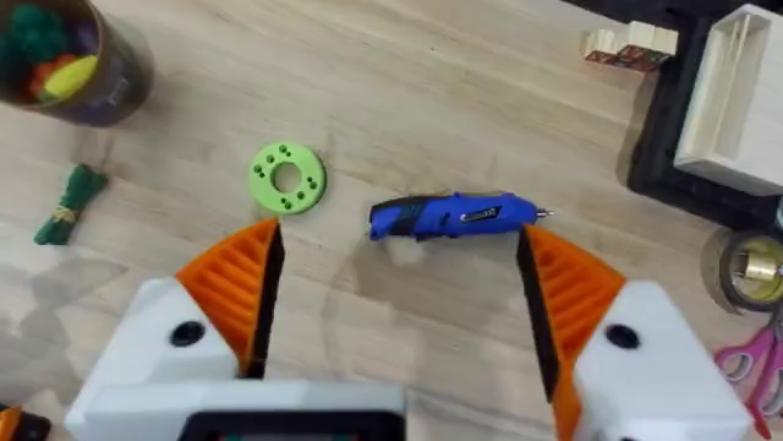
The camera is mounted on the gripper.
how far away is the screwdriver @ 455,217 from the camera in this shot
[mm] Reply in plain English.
The screwdriver @ 455,217 appears at a camera distance of 521 mm.

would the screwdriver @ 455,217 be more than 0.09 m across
no

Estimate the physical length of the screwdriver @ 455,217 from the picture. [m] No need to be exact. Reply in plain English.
In the real world, the longest dimension of the screwdriver @ 455,217 is about 0.21 m.

